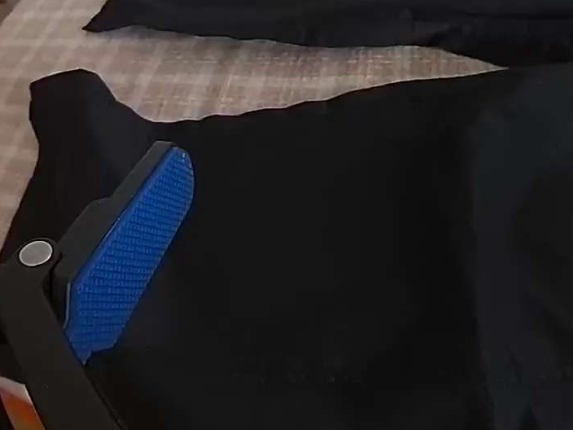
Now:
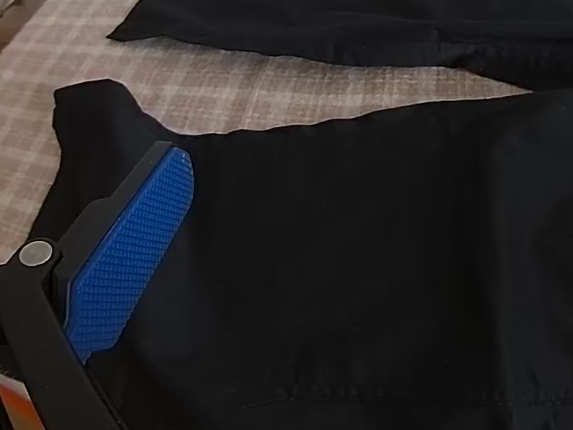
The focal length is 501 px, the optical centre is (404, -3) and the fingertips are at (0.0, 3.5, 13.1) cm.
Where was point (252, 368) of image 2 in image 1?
[233, 358]
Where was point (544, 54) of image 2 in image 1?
[520, 30]
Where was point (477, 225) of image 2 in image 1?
[452, 205]
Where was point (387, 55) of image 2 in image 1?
[361, 36]
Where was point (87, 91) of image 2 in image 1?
[61, 82]
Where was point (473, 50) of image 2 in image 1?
[447, 28]
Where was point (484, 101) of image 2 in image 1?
[459, 79]
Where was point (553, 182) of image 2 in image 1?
[531, 159]
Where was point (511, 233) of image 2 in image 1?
[488, 213]
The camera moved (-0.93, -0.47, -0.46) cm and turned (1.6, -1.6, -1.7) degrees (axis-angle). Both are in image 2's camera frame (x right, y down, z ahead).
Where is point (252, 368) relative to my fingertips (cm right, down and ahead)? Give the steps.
In image 1: (233, 358)
Lens distortion: too large to triangulate
Depth by eye ≈ 17.0 cm
Right of the camera ≈ -6.7 cm
Down from the camera ≈ 16.5 cm
Offset = (right, down, depth) - fingertips = (-6.7, 16.5, 17.0) - (0.0, 3.5, 13.1) = (-6.7, 13.0, 3.9) cm
If I closed now, would that point be between the fingertips? no
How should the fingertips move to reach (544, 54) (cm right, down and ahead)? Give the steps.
In image 1: (520, 30)
Lens distortion: too large to triangulate
Depth by eye ≈ 32.4 cm
Right of the camera ≈ 9.3 cm
Down from the camera ≈ 3.8 cm
Offset = (right, down, depth) - fingertips = (9.3, 3.8, 32.4) - (0.0, 3.5, 13.1) = (9.3, 0.3, 19.3) cm
If I closed now, would that point be between the fingertips? no
